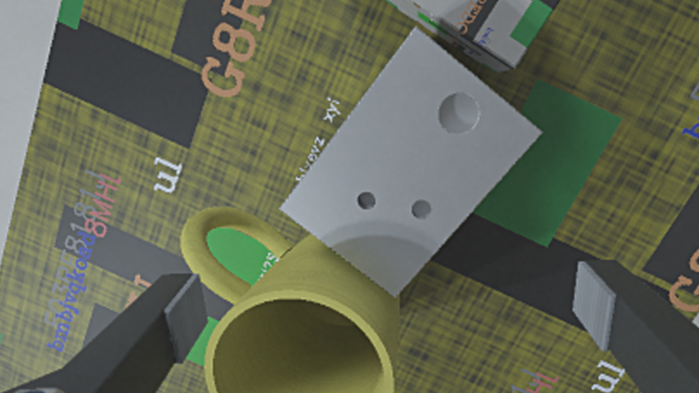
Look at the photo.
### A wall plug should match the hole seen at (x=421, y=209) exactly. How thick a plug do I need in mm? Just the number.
8

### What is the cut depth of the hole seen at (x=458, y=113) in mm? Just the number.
4

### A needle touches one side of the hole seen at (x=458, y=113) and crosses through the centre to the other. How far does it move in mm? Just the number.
15

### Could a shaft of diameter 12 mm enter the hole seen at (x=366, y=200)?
No

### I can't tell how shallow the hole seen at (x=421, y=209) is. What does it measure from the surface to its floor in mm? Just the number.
5

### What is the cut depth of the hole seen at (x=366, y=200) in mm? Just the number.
7

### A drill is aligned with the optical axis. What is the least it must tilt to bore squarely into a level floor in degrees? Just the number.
16

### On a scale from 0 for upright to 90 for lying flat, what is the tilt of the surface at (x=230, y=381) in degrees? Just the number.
0

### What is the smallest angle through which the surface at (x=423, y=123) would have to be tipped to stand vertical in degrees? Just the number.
90

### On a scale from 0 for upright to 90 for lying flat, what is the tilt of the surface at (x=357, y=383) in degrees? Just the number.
2

